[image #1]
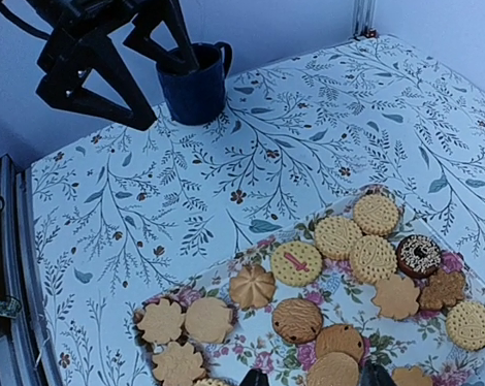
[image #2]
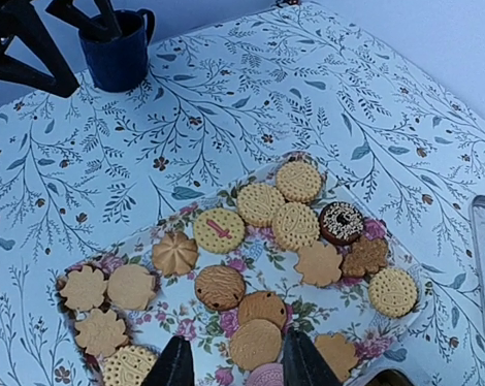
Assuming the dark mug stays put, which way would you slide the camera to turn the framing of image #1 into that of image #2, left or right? right
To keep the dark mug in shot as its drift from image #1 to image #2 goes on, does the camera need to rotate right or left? left
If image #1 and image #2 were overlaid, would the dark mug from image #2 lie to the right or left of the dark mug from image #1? left
